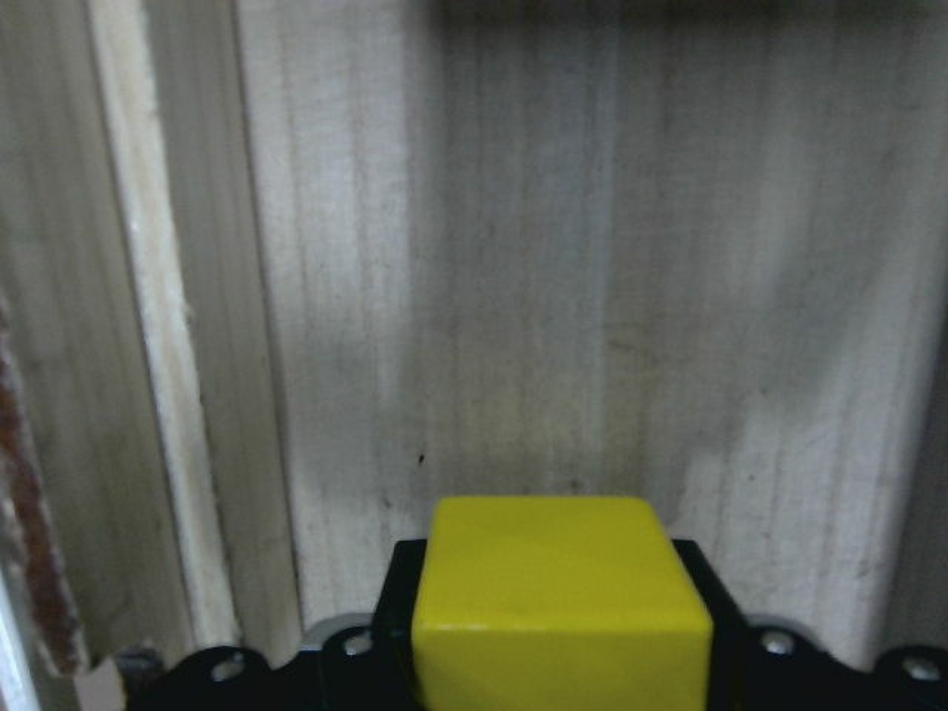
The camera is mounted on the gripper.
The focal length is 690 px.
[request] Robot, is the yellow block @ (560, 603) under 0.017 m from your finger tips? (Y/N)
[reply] N
